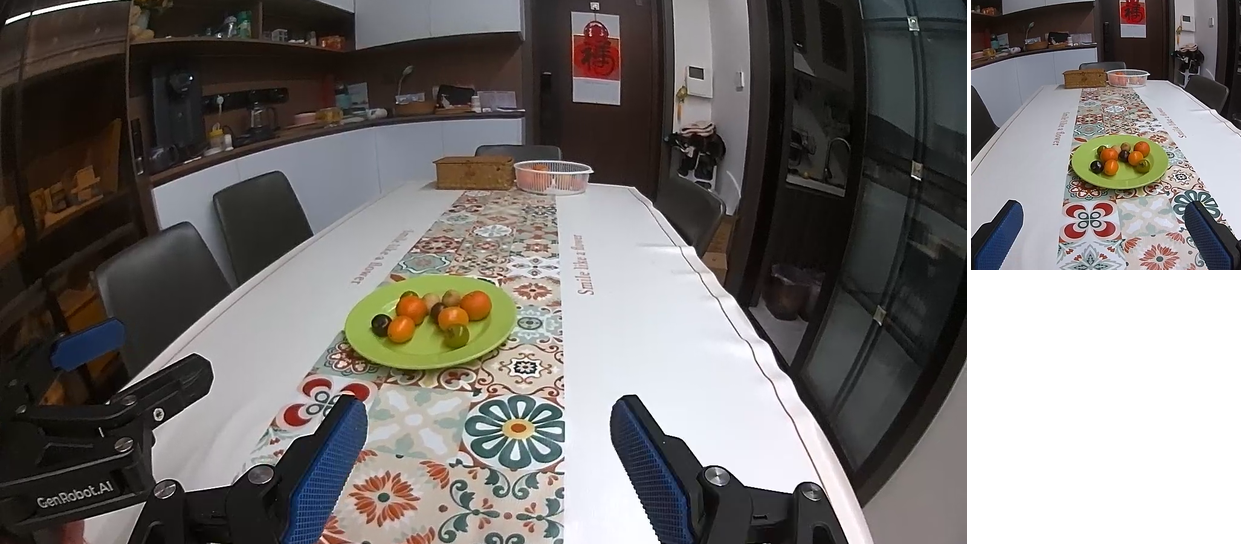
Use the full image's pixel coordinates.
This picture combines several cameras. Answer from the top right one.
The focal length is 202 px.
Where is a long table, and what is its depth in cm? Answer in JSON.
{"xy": [1014, 152], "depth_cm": 54.2}
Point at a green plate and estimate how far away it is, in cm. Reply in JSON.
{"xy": [1149, 175], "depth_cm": 40.7}
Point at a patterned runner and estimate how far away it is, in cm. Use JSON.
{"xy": [1093, 267], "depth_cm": 24.9}
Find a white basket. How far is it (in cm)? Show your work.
Position in the image: (1127, 77)
Edge pixels: (1107, 78), (1147, 78)
Span in pixels = 1147 - 1107 = 40 px
Real span: about 24.3 cm
Distance = focal length * real span / span in pixels = 202 * 24.3 / 40 = 122.7 cm
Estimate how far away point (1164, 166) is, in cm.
42.1
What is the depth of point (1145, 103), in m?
0.88
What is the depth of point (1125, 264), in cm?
25.0
